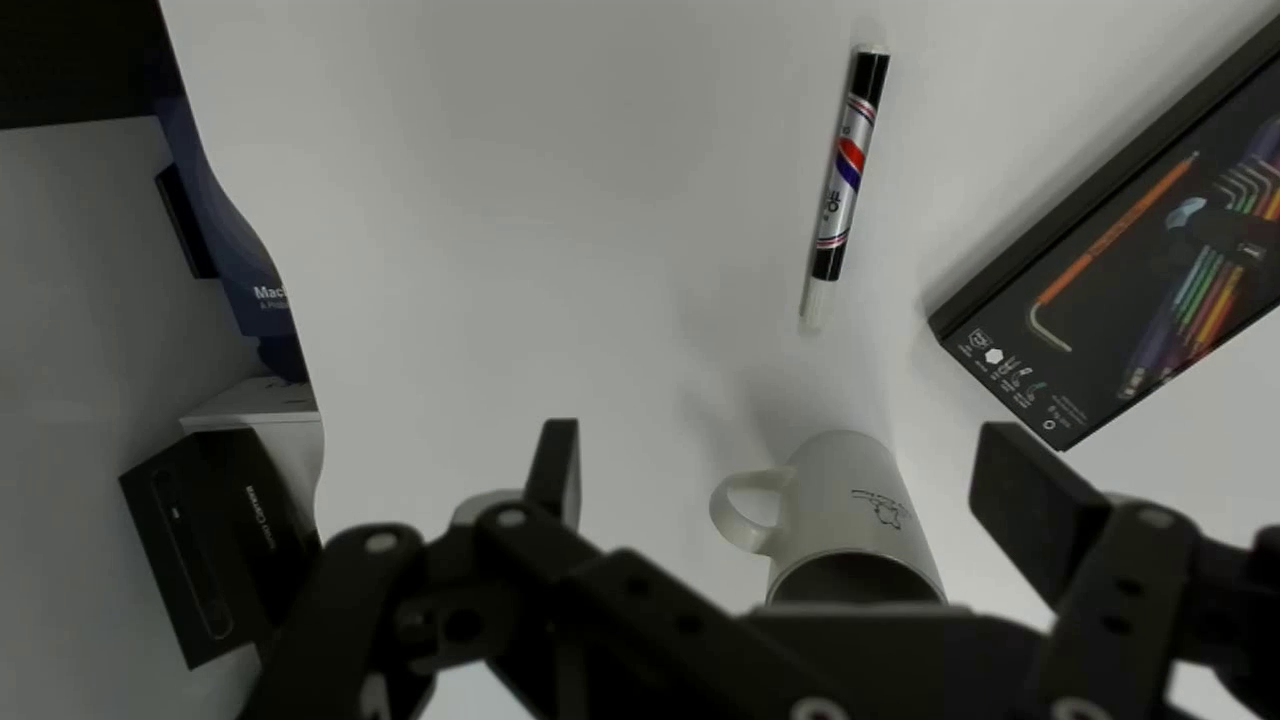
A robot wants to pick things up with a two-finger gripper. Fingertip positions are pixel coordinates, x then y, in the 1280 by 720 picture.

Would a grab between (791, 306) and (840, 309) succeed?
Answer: No

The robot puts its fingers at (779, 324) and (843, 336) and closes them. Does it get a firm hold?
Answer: No

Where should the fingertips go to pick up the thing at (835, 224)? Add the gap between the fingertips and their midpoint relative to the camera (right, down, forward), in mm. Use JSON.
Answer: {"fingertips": [[806, 191], [876, 201]], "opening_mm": 36, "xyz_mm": [103, -88, 385]}

